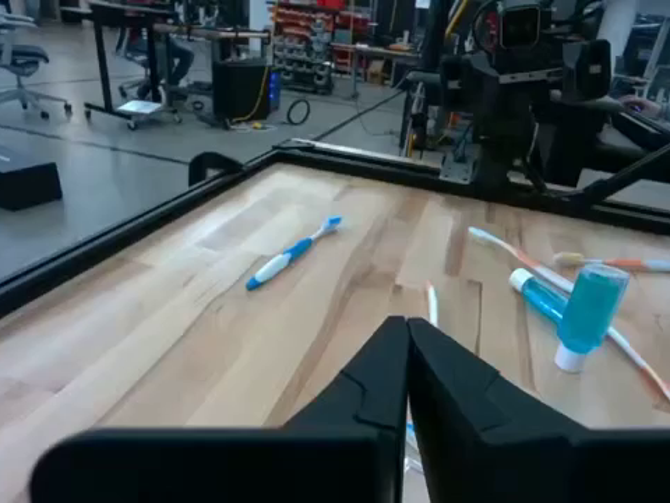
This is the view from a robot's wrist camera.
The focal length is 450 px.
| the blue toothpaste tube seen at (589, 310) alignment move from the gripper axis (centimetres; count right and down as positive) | (12.5, 6.9) |
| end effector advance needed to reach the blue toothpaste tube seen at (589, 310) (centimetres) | 14.8 |
